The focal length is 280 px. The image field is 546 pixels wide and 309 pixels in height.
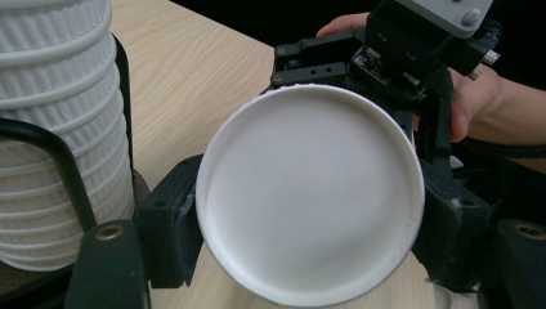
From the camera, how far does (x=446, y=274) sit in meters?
0.069

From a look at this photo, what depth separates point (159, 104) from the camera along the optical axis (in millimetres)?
305

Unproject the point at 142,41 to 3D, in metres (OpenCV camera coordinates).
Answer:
(-0.180, -0.155, 0.381)

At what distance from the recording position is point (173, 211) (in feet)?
0.227

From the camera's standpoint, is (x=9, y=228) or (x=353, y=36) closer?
(x=9, y=228)

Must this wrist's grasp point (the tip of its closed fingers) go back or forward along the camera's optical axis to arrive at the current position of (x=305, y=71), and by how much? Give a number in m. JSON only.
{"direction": "forward", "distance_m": 0.068}

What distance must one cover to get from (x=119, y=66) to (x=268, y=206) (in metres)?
0.122

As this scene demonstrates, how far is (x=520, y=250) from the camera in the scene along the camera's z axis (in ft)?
0.181

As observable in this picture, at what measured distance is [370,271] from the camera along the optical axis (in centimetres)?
7.5

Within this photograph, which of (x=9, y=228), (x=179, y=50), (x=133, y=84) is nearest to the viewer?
(x=9, y=228)

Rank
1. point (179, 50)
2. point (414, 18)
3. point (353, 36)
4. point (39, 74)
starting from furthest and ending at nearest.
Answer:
point (179, 50)
point (353, 36)
point (414, 18)
point (39, 74)

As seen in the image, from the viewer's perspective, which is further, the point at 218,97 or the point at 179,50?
the point at 179,50

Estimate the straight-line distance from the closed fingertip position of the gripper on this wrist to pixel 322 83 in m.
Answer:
0.087

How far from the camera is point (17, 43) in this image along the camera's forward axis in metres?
0.079

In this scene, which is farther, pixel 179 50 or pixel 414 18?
pixel 179 50

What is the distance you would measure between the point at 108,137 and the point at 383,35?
15.4 cm

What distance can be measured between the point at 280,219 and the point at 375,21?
13.0cm

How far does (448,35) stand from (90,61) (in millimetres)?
161

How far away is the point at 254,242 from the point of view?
0.258 feet

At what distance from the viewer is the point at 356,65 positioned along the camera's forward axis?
174 millimetres

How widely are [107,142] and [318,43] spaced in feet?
0.460

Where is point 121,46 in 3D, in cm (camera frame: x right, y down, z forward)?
(-7.8, -5.6, 14.4)

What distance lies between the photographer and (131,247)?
0.059 m

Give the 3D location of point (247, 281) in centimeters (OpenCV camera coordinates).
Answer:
(-0.7, 3.5, 7.6)

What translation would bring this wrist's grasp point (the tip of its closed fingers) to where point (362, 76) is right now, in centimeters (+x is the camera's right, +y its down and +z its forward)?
(4.6, -5.6, 5.9)

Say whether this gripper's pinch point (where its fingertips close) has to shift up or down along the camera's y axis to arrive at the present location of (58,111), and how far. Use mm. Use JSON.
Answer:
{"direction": "up", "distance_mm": 23}

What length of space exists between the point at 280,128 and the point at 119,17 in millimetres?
447
